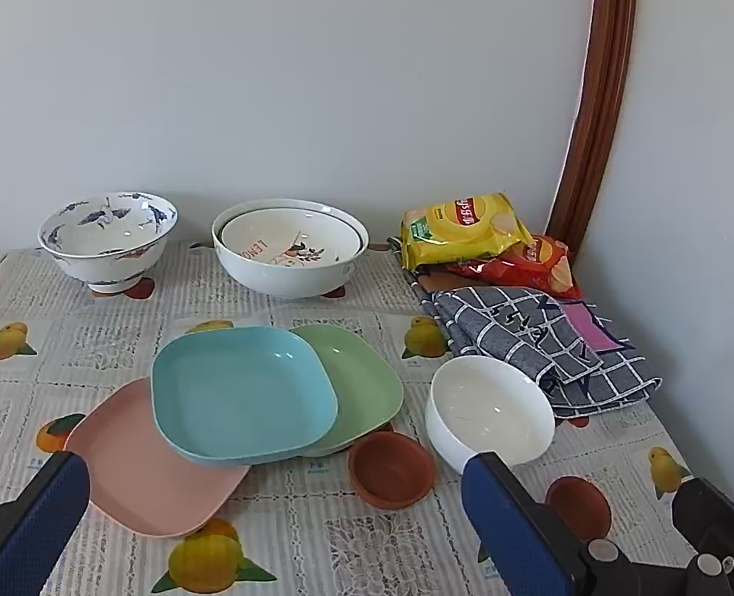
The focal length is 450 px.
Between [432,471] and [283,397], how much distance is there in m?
0.14

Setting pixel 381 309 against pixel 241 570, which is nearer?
pixel 241 570

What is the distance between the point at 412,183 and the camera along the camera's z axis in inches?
27.49

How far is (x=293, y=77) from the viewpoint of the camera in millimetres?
560

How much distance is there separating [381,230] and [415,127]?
0.586 ft

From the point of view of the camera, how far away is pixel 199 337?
0.37 metres

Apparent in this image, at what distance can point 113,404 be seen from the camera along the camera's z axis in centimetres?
33.1

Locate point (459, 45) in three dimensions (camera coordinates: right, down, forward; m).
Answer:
(0.158, -0.382, 0.596)

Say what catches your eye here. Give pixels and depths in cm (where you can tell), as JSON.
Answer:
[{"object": "plain white bowl", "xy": [489, 418], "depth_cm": 40.3}, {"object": "blue-patterned bowl", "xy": [106, 238], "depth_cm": 53.6}, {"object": "folded checked cloth", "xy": [537, 344]}, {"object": "pink plate", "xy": [157, 477], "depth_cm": 30.4}, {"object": "blue plate", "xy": [244, 394], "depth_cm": 36.1}, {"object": "green plate", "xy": [360, 383], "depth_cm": 43.7}]

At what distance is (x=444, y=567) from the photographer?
0.969ft

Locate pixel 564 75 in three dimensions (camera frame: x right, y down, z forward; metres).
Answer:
(0.364, -0.386, 0.661)

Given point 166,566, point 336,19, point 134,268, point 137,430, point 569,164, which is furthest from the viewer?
point 569,164

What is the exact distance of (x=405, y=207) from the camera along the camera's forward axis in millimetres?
717

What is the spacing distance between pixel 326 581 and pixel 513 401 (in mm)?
237

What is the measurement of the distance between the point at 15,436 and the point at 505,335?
0.49 metres

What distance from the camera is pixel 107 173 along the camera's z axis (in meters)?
0.54

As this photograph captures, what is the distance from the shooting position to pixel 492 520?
93 millimetres

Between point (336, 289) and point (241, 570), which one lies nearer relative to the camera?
point (241, 570)
